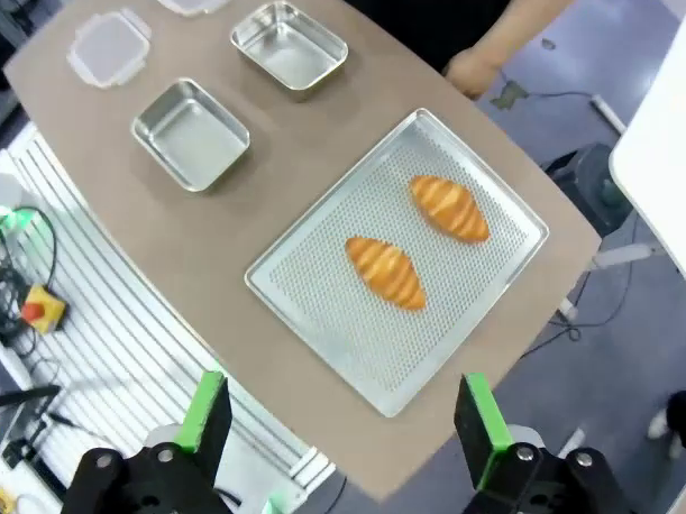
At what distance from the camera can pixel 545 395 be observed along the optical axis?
146.1 centimetres

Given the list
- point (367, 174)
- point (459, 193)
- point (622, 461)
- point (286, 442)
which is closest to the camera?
point (459, 193)

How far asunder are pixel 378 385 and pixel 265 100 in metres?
0.492

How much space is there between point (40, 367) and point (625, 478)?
232.6 cm

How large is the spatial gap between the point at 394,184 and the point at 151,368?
21.96 inches

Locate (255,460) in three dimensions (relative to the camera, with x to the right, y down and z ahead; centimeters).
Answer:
(-15.9, 36.8, 66.2)

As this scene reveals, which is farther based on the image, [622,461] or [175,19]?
[622,461]

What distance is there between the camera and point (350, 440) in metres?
0.570

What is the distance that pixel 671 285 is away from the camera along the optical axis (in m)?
1.569

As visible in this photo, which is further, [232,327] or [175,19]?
[175,19]

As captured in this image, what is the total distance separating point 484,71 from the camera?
0.672m

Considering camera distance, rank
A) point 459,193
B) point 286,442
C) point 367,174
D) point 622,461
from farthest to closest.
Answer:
point 622,461, point 286,442, point 367,174, point 459,193

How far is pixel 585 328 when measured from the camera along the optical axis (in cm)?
150.8

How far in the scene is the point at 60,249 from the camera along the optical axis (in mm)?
720

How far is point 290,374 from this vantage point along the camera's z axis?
58.0cm

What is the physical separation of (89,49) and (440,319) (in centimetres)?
84.7

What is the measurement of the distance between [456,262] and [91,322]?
699 millimetres

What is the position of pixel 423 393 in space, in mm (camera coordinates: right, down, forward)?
(123, 207, 586)

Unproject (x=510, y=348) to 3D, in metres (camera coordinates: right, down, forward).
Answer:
(0.268, 0.146, 0.603)

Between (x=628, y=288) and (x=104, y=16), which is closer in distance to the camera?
(x=104, y=16)

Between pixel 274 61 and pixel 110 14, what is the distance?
0.414 metres

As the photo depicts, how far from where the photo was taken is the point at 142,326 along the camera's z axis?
70.8 cm

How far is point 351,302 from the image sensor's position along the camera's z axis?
1.961ft
